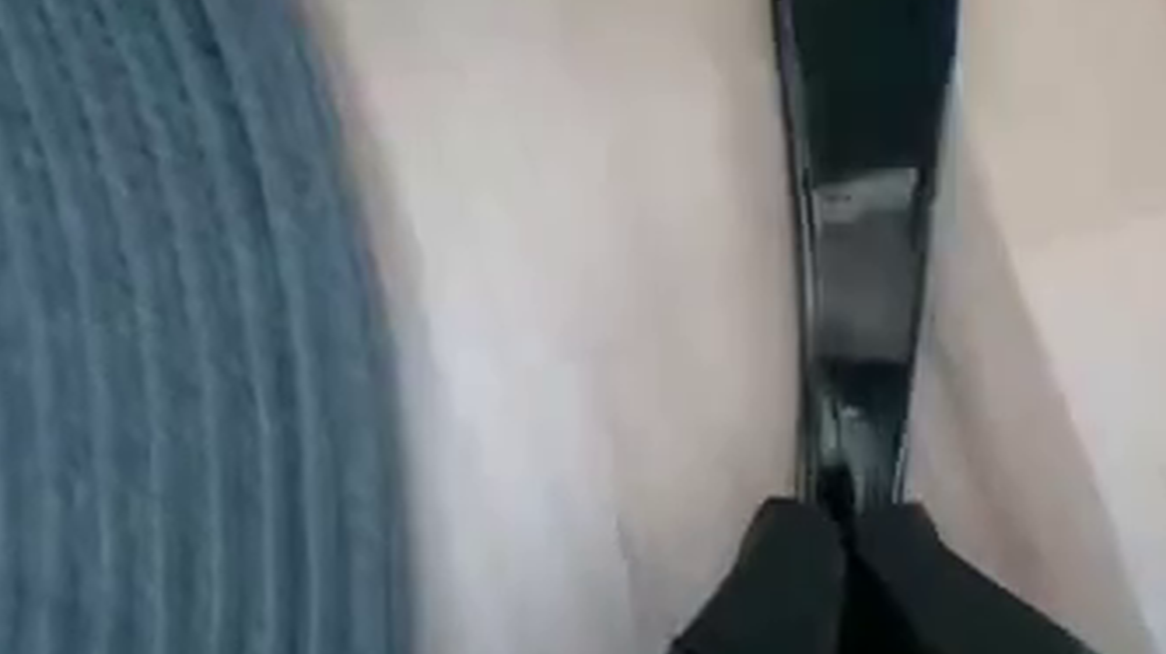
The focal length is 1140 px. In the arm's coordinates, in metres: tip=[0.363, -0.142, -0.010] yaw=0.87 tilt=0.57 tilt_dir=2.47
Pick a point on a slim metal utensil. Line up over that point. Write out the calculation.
Slim metal utensil: at (870, 29)
Spot straight below the gripper: (838, 573)
Error right in the image ≈ 0.002 m
Error up in the image ≈ 0.053 m
Image right, in the arm's axes = (cos(yaw), sin(yaw)) = (cos(0.87), sin(0.87)) = (0.645, 0.764)
Image up, in the arm's axes = (-sin(yaw), cos(yaw)) = (-0.764, 0.645)
Move = error right * image right + error up * image up = 0.002 * (0.645, 0.764) + 0.053 * (-0.764, 0.645) = (-0.039, 0.036) m
Target = tip + move = (0.363, -0.142) + (-0.039, 0.036) = (0.324, -0.106) m
Length of the move = sqrt((-0.039)^2 + 0.036^2) = 0.053 m
Already lined up (within 0.02 m)? 0.053 >= 0.02, so no
